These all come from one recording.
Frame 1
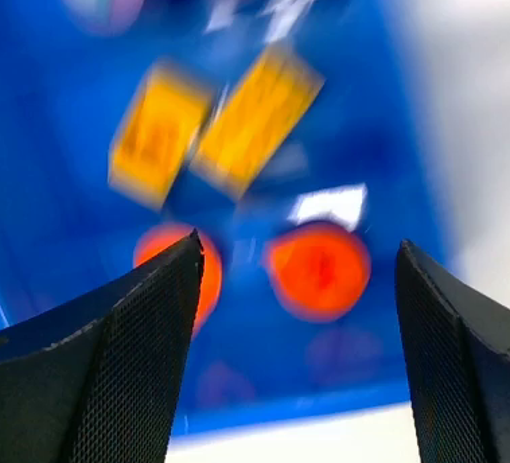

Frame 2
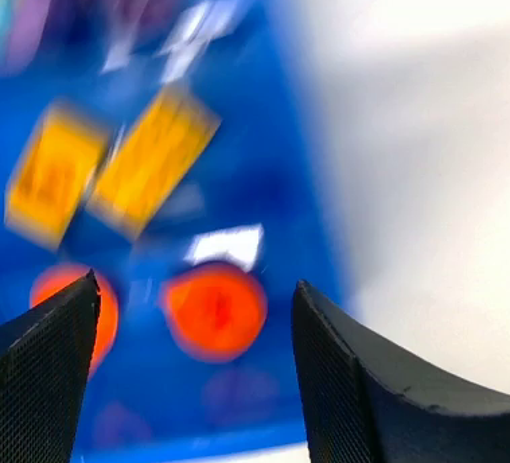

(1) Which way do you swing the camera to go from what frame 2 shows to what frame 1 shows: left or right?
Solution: Left.
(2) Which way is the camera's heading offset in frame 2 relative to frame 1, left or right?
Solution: Right.
